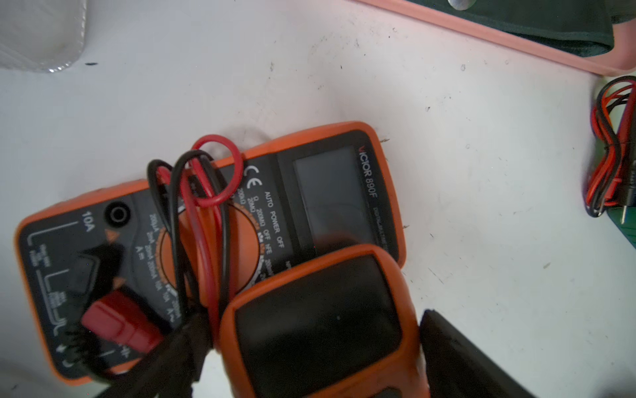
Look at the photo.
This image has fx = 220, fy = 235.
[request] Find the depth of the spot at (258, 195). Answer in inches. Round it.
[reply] 4 inches
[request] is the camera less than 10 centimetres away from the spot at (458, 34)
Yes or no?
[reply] No
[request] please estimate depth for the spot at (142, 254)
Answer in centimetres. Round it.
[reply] 10 centimetres
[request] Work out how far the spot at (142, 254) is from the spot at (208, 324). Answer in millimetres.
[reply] 41 millimetres
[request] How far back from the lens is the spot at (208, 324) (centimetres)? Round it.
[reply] 10 centimetres
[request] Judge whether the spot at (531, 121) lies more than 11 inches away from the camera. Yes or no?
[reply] No
